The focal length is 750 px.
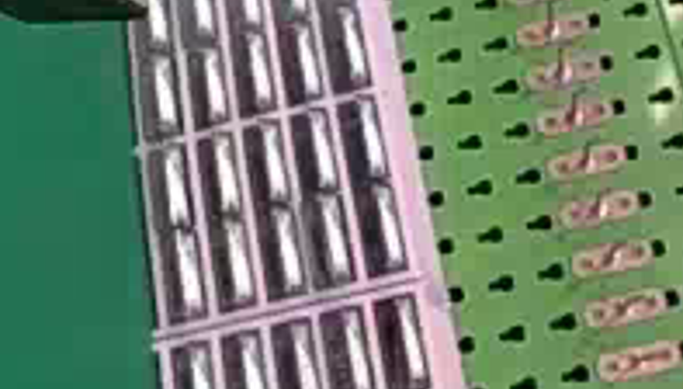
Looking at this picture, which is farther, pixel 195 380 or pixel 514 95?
pixel 514 95

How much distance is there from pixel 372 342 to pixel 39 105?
0.291 metres

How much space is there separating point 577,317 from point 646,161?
0.170 metres

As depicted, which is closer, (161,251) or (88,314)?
(88,314)

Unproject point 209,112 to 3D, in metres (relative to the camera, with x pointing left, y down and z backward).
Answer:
(0.108, -0.069, -0.672)

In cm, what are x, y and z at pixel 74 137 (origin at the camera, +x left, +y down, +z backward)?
(19.6, -4.2, -61.0)

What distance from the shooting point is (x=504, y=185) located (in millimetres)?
737

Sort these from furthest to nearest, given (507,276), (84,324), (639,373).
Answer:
(507,276)
(639,373)
(84,324)

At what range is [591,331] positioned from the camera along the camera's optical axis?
2.218ft

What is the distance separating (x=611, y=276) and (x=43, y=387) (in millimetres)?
478

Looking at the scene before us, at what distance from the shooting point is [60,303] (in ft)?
1.780

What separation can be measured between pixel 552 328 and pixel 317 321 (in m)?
0.240

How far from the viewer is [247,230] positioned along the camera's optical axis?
0.633 m

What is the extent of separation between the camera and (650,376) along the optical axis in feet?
2.132

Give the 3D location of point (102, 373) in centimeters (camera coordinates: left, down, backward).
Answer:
(16.5, 12.7, -56.3)

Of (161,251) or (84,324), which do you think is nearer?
(84,324)

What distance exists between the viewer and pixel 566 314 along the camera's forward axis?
688mm

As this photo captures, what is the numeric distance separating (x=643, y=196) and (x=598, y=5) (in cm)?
21.0

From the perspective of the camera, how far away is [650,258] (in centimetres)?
67.6

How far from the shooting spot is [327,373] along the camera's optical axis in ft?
1.903

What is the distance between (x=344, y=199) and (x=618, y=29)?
0.358 metres

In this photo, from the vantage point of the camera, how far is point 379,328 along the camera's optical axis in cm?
57.8

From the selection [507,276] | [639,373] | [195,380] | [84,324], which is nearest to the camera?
[84,324]
